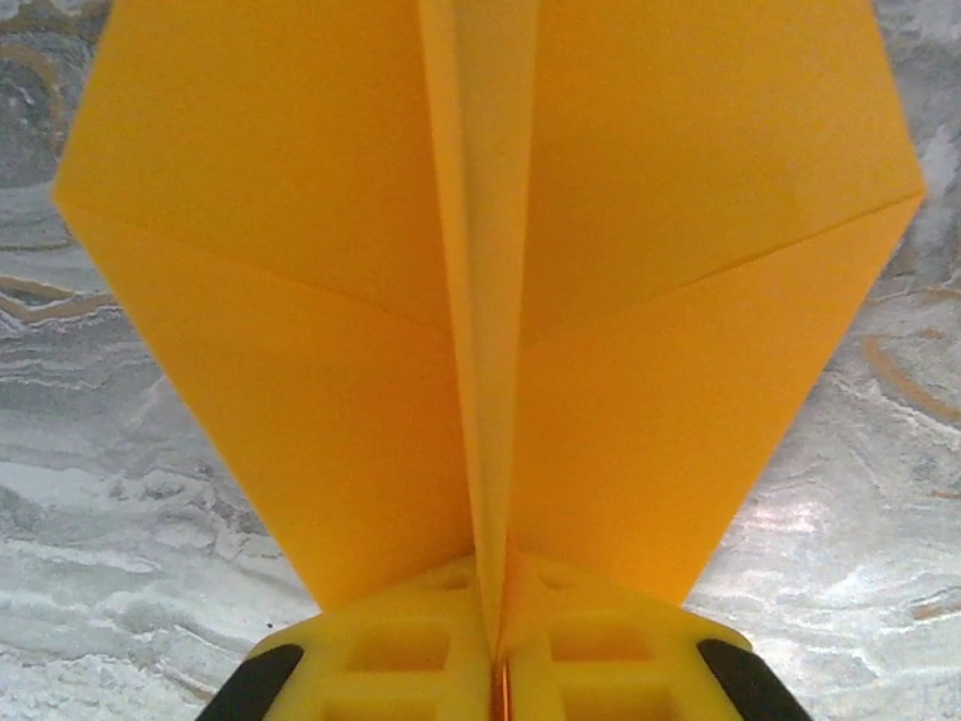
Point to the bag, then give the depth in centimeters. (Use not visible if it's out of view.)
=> not visible
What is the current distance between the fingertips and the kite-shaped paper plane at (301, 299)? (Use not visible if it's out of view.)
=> 5.3 cm
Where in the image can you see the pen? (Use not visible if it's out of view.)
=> not visible
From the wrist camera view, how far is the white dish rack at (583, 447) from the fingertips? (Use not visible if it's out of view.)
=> not visible
